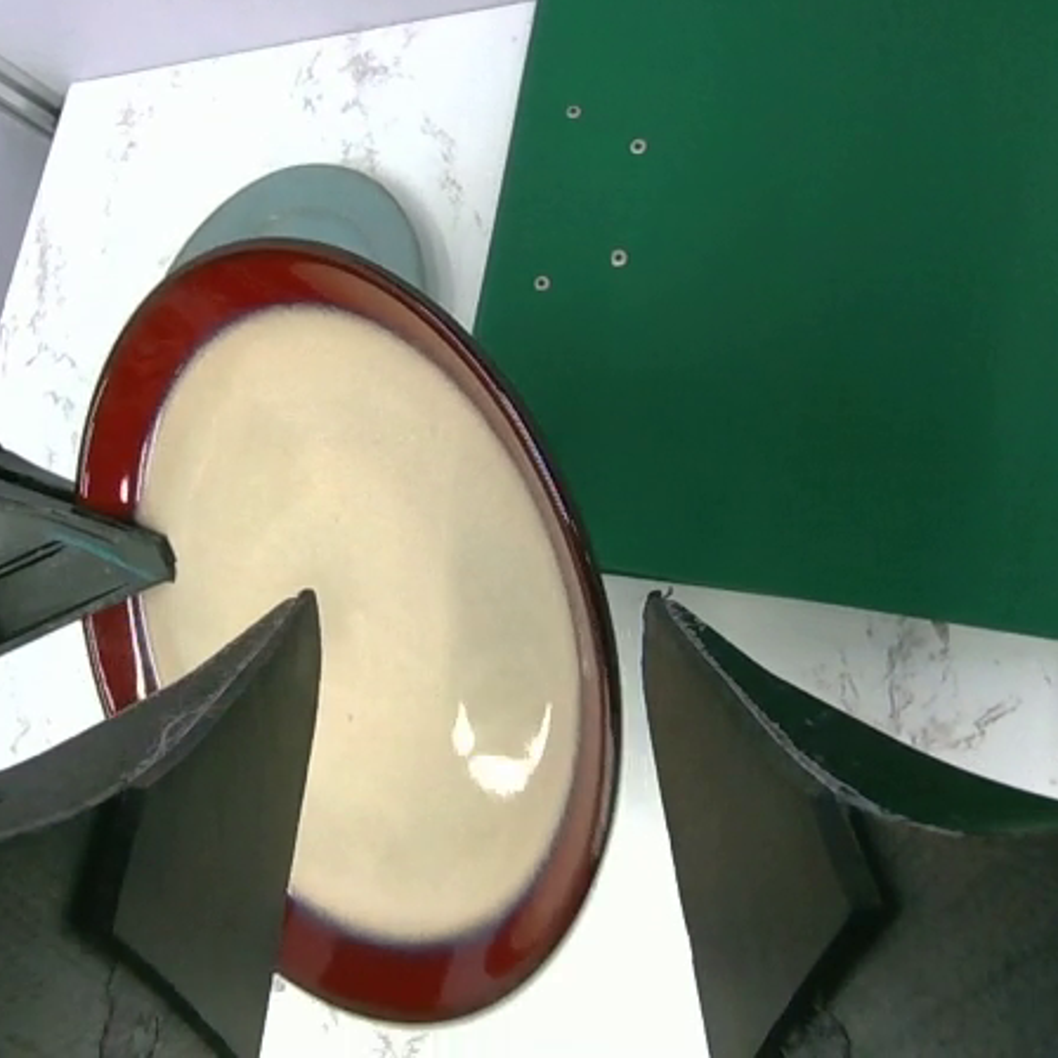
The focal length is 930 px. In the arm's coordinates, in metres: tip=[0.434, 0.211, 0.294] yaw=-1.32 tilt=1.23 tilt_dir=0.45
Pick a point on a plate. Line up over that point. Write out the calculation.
Plate: at (357, 612)
Spot straight below the gripper: (594, 657)
Offset right in the image ≈ -0.078 m
Offset up in the image ≈ 0.021 m
Image right, in the arm's axes = (cos(yaw), sin(yaw)) = (cos(-1.32), sin(-1.32)) = (0.248, -0.969)
Image up, in the arm's axes = (-sin(yaw), cos(yaw)) = (0.969, 0.248)
Move = offset right × image right + offset up × image up = -0.078 × (0.248, -0.969) + 0.021 × (0.969, 0.248) = (0.001, 0.081) m
Goal = tip + move = (0.434, 0.211) + (0.001, 0.081) = (0.435, 0.292) m
Length of the move = √(0.001² + 0.081²) = 0.081 m
Lined up before the move (within 0.02 m)? 0.081 ≥ 0.02, so no
